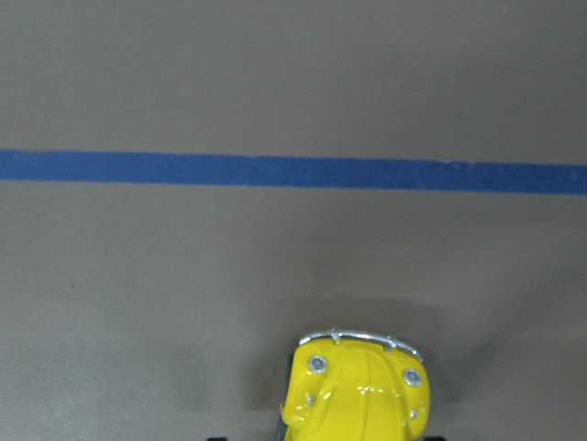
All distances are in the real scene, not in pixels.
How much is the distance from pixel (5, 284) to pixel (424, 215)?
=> ~14.7 centimetres
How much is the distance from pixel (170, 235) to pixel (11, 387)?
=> ~8.4 centimetres
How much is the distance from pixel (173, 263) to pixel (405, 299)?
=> ~8.3 centimetres
